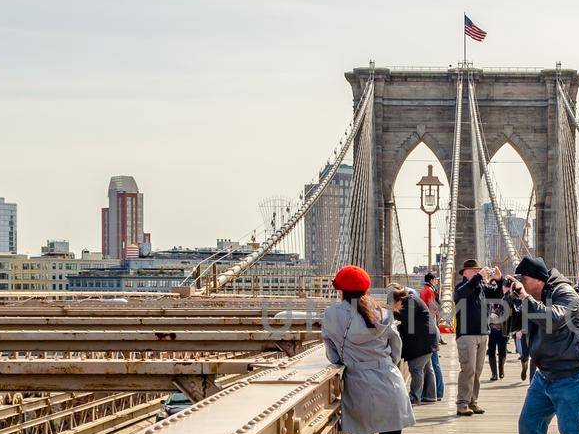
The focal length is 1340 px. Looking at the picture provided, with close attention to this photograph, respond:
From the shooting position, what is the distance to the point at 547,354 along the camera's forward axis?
25.6ft

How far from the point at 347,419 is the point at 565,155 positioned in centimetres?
5221

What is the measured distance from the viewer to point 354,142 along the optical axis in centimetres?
5739

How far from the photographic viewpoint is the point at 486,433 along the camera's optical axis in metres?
11.7

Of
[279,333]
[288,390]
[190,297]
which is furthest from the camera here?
[190,297]

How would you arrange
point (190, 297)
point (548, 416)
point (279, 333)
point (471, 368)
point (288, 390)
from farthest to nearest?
point (190, 297), point (471, 368), point (279, 333), point (548, 416), point (288, 390)

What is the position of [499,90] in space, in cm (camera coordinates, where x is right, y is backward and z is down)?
(912, -5819, -554)

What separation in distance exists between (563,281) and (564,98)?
50.3m

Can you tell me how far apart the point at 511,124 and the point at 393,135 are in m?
5.21

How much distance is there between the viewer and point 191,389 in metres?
8.07

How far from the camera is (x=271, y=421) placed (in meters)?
4.73

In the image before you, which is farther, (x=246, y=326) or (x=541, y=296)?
(x=246, y=326)

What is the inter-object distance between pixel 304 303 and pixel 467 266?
4.80 m

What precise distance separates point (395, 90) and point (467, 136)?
4.01m

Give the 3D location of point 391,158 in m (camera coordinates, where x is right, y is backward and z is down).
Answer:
(4.46, -58.80, -2.56)

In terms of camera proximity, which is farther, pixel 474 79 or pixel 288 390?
pixel 474 79

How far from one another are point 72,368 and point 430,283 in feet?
34.2

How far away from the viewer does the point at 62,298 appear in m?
30.8

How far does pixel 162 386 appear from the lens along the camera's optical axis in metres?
8.20

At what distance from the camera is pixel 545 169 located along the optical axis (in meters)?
57.6

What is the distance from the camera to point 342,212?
2698 inches

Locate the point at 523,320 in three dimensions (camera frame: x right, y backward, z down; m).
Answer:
(1.45, -8.24, 0.64)
